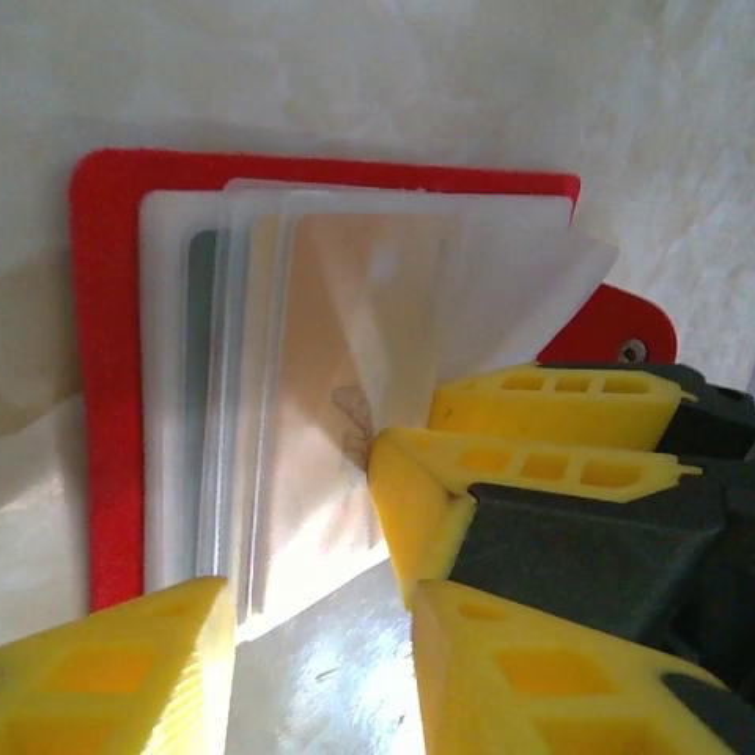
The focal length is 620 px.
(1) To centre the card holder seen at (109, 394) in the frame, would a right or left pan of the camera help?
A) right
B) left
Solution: B
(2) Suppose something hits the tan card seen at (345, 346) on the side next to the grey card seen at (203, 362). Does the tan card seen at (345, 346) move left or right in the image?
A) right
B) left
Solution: A
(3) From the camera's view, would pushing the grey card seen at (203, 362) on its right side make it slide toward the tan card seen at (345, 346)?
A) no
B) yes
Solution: A
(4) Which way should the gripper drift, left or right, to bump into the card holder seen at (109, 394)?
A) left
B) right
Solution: A
